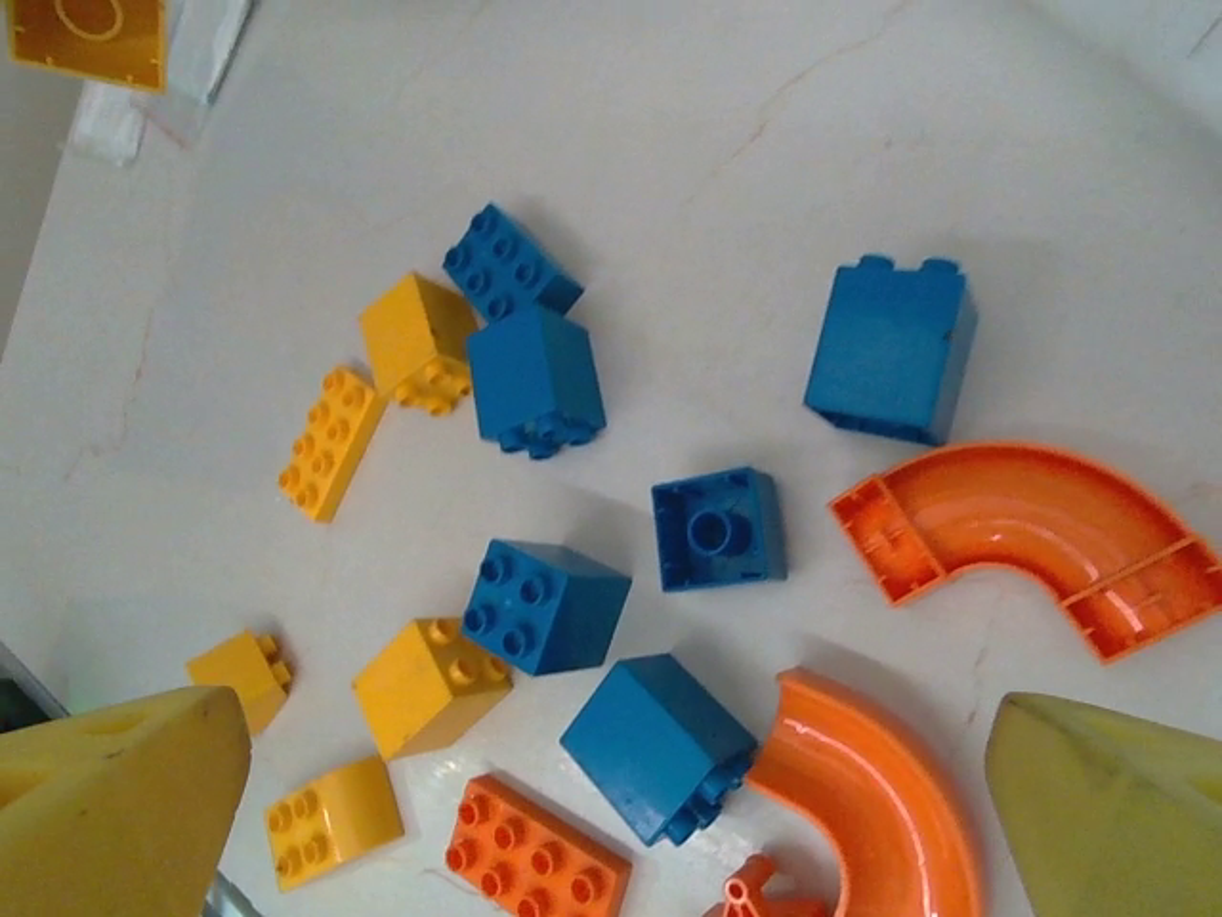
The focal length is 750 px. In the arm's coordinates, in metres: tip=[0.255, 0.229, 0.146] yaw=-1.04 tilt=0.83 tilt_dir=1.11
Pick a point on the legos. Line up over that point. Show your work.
Legos: at (545, 604)
Going straight down, the gripper lands at: (860, 664)
Error right in the picture: about -0.079 m
Error up in the picture: about 0.015 m
Picture right, in the arm's axes = (cos(yaw), sin(yaw)) = (cos(-1.04), sin(-1.04)) = (0.506, -0.862)
Picture up, in the arm's axes = (-sin(yaw), cos(yaw)) = (0.862, 0.506)
Move = error right * picture right + error up * picture up = -0.079 * (0.506, -0.862) + 0.015 * (0.862, 0.506) = (-0.027, 0.076) m
Target = tip + move = (0.255, 0.229) + (-0.027, 0.076) = (0.228, 0.305) m
Length of the move = sqrt((-0.027)^2 + 0.076^2) = 0.081 m
Lined up before moving (within 0.02 m)? 0.081 >= 0.02, so no
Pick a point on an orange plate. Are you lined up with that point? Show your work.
Orange plate: at (535, 860)
Going straight down, the gripper lands at: (860, 664)
Error right in the picture: about -0.102 m
Error up in the picture: about -0.064 m
Picture right, in the arm's axes = (cos(yaw), sin(yaw)) = (cos(-1.04), sin(-1.04)) = (0.506, -0.862)
Picture up, in the arm's axes = (-sin(yaw), cos(yaw)) = (0.862, 0.506)
Move = error right * picture right + error up * picture up = -0.102 * (0.506, -0.862) + (-0.064) * (0.862, 0.506) = (-0.107, 0.056) m
Target = tip + move = (0.255, 0.229) + (-0.107, 0.056) = (0.148, 0.285) m
Length of the move = sqrt((-0.107)^2 + 0.056^2) = 0.121 m
Lined up (within 0.02 m)? 0.121 >= 0.02, so no
